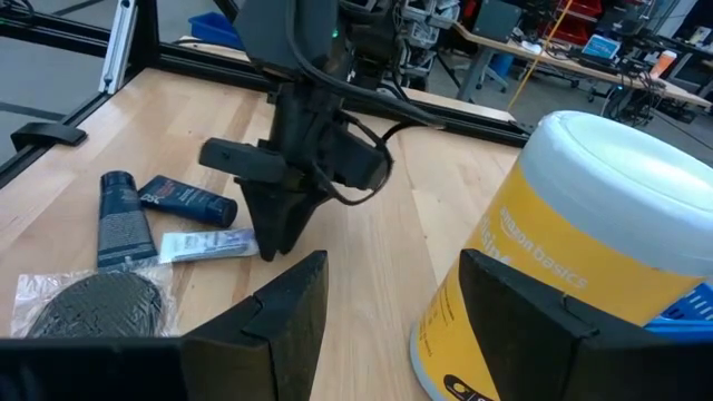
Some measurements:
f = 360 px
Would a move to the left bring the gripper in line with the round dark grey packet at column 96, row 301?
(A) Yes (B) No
A
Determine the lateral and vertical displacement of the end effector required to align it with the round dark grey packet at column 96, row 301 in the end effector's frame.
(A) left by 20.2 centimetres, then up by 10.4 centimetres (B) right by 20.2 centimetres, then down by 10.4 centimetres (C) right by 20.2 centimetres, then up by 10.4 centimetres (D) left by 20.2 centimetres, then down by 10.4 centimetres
D
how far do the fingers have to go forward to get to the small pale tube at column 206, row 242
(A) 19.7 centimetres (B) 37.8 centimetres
A
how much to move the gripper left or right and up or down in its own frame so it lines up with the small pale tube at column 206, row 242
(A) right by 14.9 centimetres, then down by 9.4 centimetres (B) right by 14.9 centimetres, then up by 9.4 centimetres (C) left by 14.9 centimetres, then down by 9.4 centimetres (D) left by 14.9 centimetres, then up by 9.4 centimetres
C
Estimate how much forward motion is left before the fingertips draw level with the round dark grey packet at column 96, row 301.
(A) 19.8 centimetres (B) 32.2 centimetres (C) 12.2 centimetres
C
